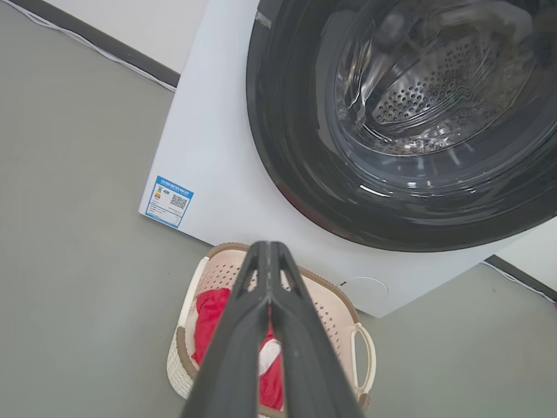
For this image, determine the depth of the point at (60,163). Measure in cm.
66.2
Let me know how far beyond the point at (414,164) the point at (159,263) sits along the viewing direction. Measure in cm.
9.1
Tell me the distance from the viewpoint to the basket located at (334,315). Measure in cm.
58.6
Depth estimate for the point at (120,383), please. Measure in cm.
44.1
Estimate the distance from the camera to the point at (58,97). Measure in cm.
79.3
What's the depth to the point at (483,398) (cm)?
82.0
